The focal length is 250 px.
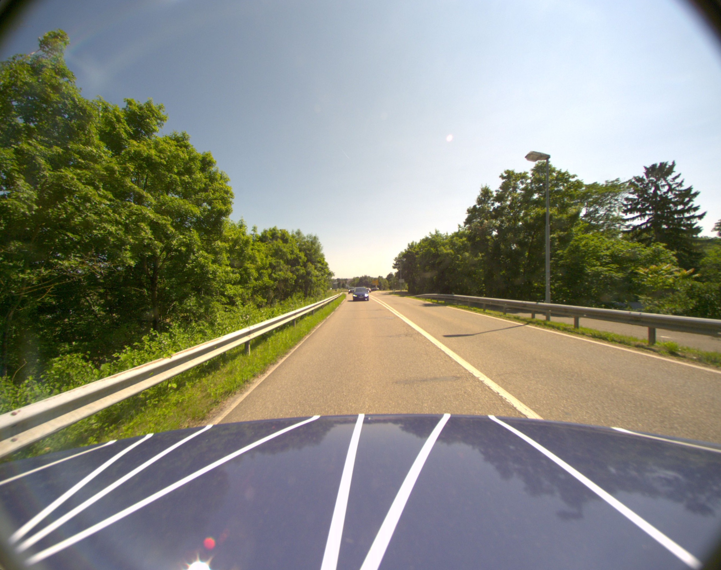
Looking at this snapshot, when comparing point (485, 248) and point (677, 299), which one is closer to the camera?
point (677, 299)

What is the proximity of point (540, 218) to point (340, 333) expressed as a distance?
650 inches

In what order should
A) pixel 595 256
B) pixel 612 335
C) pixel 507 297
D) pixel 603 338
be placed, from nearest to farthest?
pixel 603 338
pixel 612 335
pixel 595 256
pixel 507 297

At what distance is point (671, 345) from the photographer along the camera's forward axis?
23.7 feet

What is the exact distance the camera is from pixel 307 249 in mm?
33556

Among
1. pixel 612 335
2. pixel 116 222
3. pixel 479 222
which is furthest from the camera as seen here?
pixel 479 222

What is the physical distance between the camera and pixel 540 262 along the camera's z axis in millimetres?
17134

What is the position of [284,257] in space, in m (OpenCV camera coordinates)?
(-7.92, -3.13, 25.92)

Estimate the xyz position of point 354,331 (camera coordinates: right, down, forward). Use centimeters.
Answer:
(-29, 164, 943)

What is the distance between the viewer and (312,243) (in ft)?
110

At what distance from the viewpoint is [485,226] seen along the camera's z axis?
18652mm

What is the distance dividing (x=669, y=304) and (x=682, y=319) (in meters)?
1.58

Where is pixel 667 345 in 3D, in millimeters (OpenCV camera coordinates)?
(8748, 1646, 7247)

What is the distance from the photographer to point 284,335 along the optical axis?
26.8ft

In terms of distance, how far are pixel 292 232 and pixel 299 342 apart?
2996 centimetres

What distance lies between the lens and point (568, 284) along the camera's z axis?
48.3ft

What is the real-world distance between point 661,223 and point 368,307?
54570mm

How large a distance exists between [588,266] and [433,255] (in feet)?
70.7

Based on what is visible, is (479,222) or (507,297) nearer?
(479,222)

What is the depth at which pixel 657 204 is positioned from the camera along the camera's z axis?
132 ft

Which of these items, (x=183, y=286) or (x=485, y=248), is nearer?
(x=183, y=286)

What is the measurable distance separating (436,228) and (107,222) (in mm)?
37851

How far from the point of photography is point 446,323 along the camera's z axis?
408 inches
